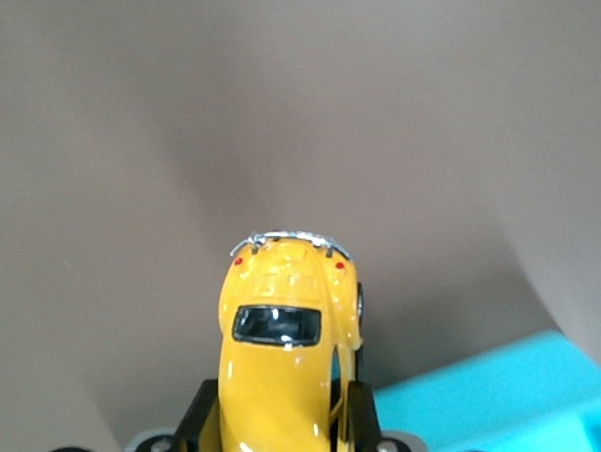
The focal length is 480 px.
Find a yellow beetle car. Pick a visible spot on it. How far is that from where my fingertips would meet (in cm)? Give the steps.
Where the fingertips would meet: at (289, 410), depth ≈ 16.4 cm
Yellow beetle car: at (291, 294), depth ≈ 14.9 cm
Ahead = object depth − fingertip depth = 14.9 − 16.4 = -1.5 cm
Right of the fingertips ≈ 0.2 cm
Down from the fingertips ≈ -4.1 cm
Straight-line distance = √(ahead² + right² + down²) = √((-1.5)² + 0.2² + (-4.1)²) = 4.4 cm
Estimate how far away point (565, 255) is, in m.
0.30
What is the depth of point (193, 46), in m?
0.31
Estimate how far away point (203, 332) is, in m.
0.35
